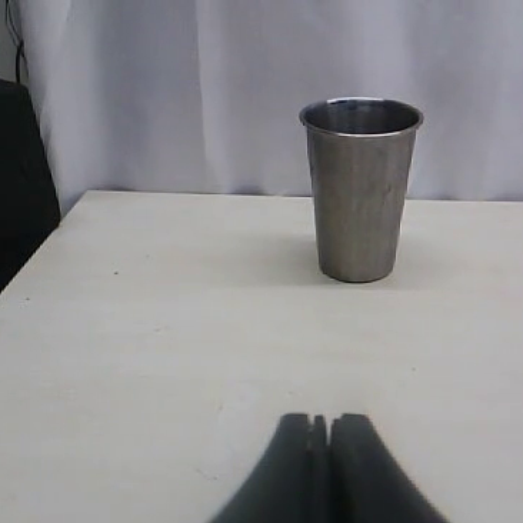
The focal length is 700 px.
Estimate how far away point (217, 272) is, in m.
0.565
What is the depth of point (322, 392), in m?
0.437
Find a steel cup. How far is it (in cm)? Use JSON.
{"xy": [360, 187], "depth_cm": 49.8}
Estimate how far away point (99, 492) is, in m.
0.367
